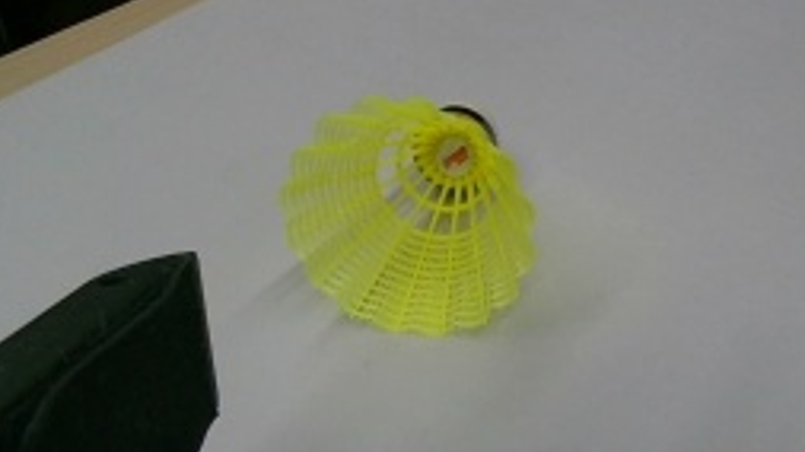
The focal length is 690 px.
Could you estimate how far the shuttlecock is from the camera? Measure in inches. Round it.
8 inches
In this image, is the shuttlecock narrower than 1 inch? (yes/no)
No
